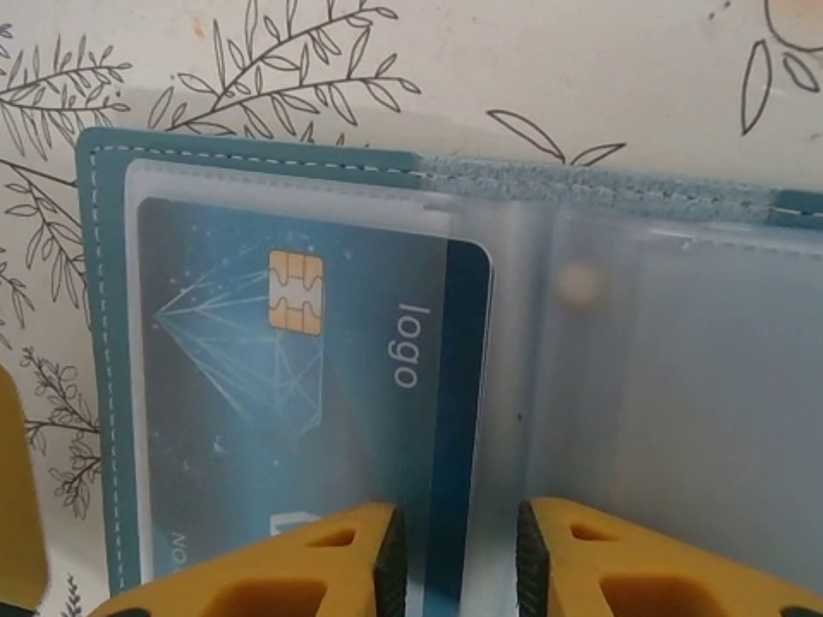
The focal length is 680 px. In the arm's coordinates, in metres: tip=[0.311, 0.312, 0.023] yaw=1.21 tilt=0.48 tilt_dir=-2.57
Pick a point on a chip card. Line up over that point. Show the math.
Chip card: pixel (286, 358)
Spot straight below the gripper: (464, 532)
Gap right in the image ≈ -0.026 m
Gap up in the image ≈ 0.023 m
Image right, in the arm's axes = (cos(yaw), sin(yaw)) = (cos(1.21), sin(1.21)) = (0.353, 0.936)
Image up, in the arm's axes = (-sin(yaw), cos(yaw)) = (-0.936, 0.353)
Move = gap right · image right + gap up · image up = -0.026 · (0.353, 0.936) + 0.023 · (-0.936, 0.353) = (-0.031, -0.016) m
Goal = tip + move = (0.311, 0.312) + (-0.031, -0.016) = (0.280, 0.296) m
Length of the move = √((-0.031)² + (-0.016)²) = 0.035 m
Lined up before the move (within 0.02 m)? 0.035 ≥ 0.02, so no
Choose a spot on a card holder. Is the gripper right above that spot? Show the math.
Card holder: pixel (732, 392)
Spot straight below the gripper: (464, 532)
Gap right in the image ≈ 0.033 m
Gap up in the image ≈ 0.022 m
Image right, in the arm's axes = (cos(yaw), sin(yaw)) = (cos(1.21), sin(1.21)) = (0.353, 0.936)
Image up, in the arm's axes = (-sin(yaw), cos(yaw)) = (-0.936, 0.353)
Move = gap right · image right + gap up · image up = 0.033 · (0.353, 0.936) + 0.022 · (-0.936, 0.353) = (-0.009, 0.039) m
Goal = tip + move = (0.311, 0.312) + (-0.009, 0.039) = (0.302, 0.351) m
Length of the move = √((-0.009)² + 0.039²) = 0.040 m
Lined up (within 0.02 m)? 0.040 ≥ 0.02, so no
